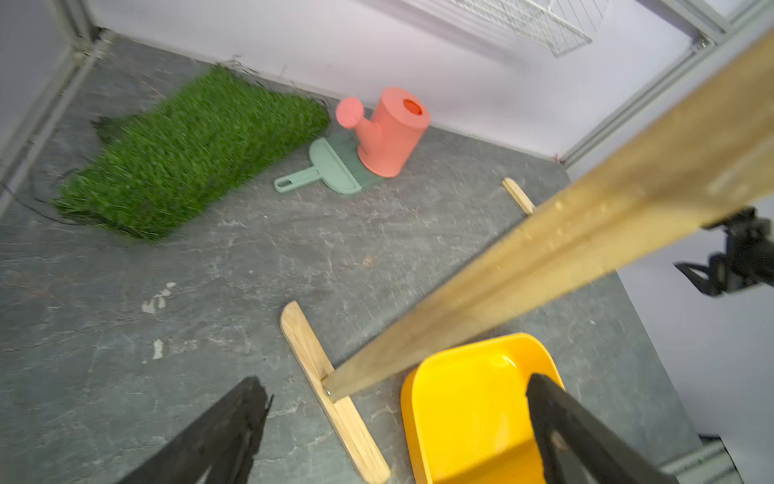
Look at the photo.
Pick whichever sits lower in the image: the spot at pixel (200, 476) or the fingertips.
the spot at pixel (200, 476)

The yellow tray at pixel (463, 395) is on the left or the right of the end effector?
right

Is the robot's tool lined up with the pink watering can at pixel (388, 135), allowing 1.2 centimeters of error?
nope

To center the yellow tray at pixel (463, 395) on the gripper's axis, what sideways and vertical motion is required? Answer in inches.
4.2 inches right / 11.2 inches down

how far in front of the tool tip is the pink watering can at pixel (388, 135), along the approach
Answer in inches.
16.7 inches

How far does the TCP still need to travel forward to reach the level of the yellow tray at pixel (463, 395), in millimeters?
195 millimeters

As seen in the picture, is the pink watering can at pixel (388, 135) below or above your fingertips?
above

